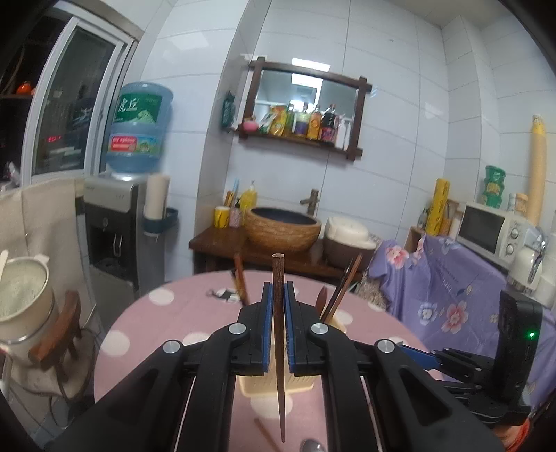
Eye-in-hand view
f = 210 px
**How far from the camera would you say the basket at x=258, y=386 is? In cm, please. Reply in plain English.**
The basket at x=258, y=386 appears at a camera distance of 27.5cm.

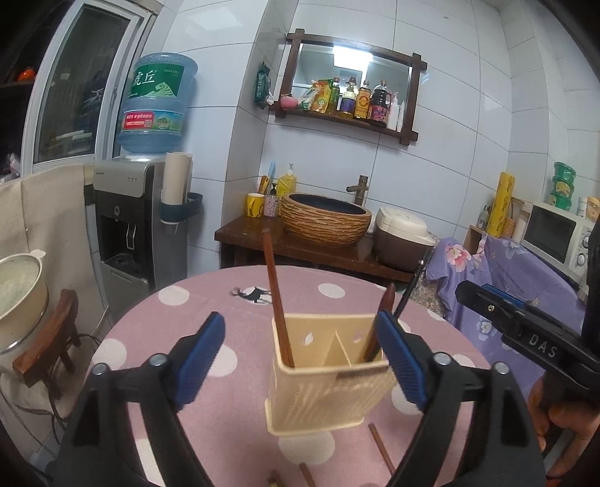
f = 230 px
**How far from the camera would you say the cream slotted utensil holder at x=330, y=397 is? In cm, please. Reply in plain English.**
The cream slotted utensil holder at x=330, y=397 appears at a camera distance of 18.7cm.

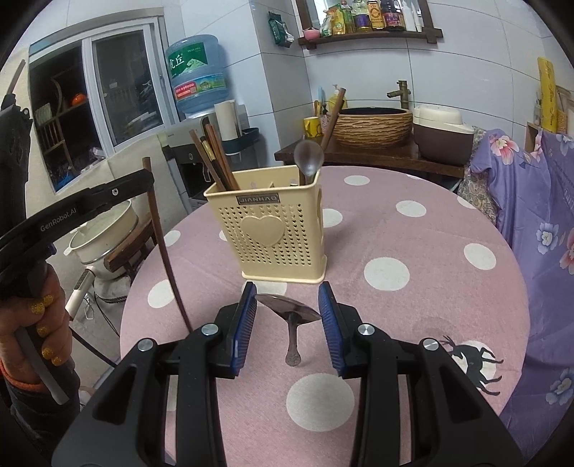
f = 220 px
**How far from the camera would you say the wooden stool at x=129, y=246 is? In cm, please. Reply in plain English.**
The wooden stool at x=129, y=246 appears at a camera distance of 49.2cm.

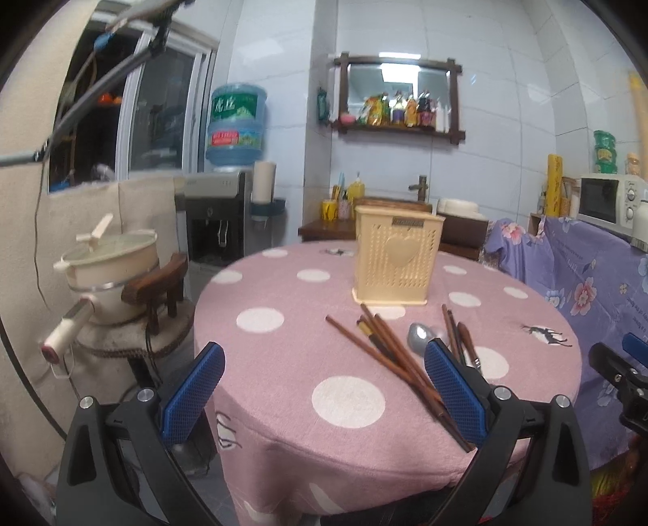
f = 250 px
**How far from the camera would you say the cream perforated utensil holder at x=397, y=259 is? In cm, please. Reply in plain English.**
The cream perforated utensil holder at x=397, y=259 appears at a camera distance of 38.5cm.

